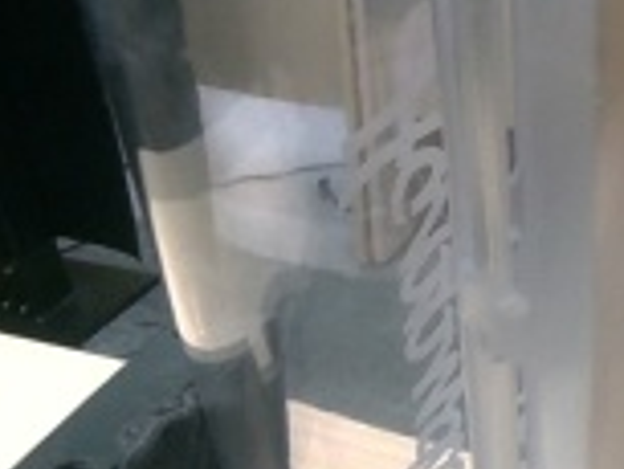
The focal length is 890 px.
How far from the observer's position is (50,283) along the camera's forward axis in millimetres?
1552

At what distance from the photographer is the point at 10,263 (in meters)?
1.511

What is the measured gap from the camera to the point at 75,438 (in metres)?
0.075

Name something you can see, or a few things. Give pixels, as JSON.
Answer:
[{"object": "tumbler", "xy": [585, 307]}]

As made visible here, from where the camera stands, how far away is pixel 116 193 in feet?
4.732
